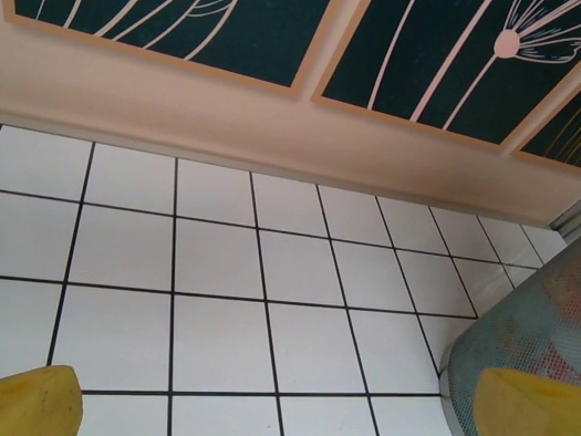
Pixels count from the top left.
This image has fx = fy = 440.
the surface at <183, 288> depth (from camera):
0.44 m
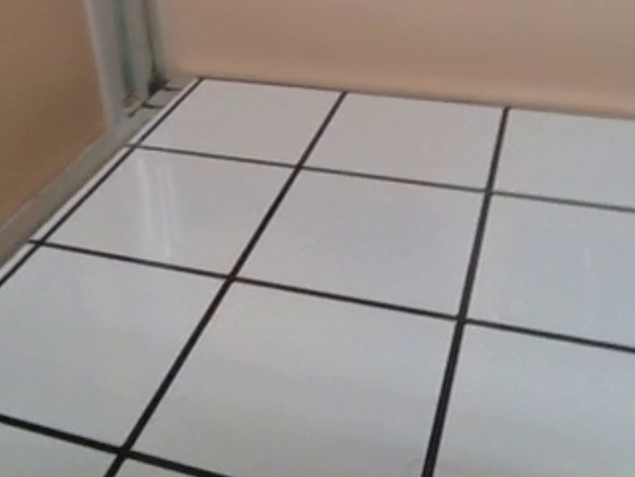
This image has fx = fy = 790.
the surface at <414, 317> depth (from camera):
0.32 m
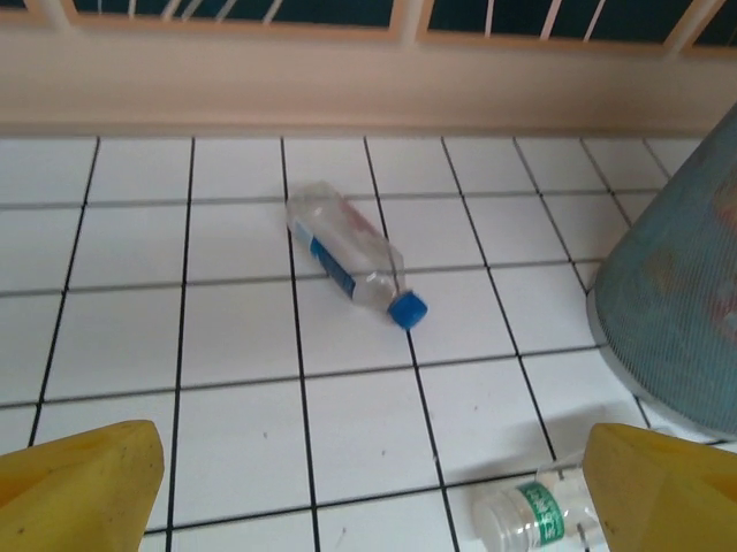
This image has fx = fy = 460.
the surface at <610, 418> depth (from camera):
0.40 m
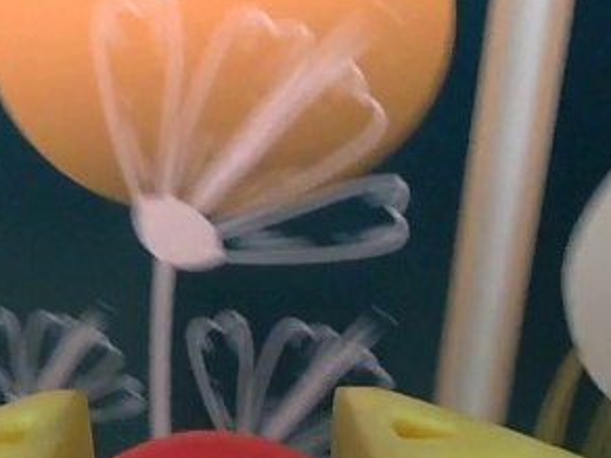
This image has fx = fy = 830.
the surface at <570, 24> depth (from camera):
0.47 m
